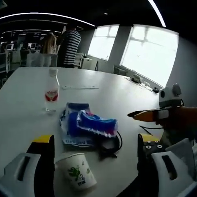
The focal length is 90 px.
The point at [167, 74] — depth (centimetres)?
Depth: 172.4 centimetres.

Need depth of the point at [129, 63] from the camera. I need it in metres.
The depth is 2.617 metres.

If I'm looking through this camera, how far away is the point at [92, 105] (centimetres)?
Roughly 44.9 centimetres.

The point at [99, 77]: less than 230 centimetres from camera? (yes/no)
yes

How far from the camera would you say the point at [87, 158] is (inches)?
7.9 inches, roughly.

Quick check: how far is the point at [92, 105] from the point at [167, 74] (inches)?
My estimate is 93.5 inches.

